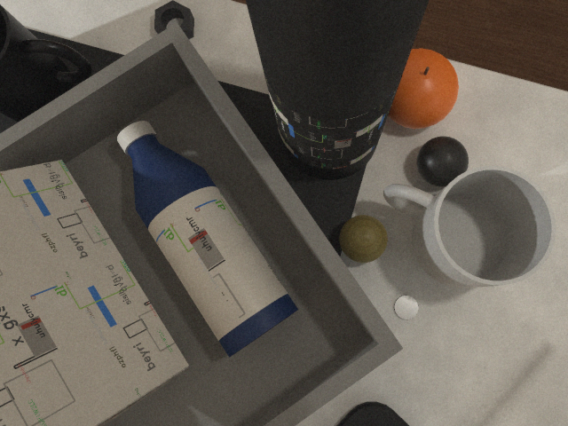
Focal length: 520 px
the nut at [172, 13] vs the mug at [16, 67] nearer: mug
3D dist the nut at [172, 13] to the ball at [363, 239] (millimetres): 277
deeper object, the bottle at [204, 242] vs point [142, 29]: point [142, 29]
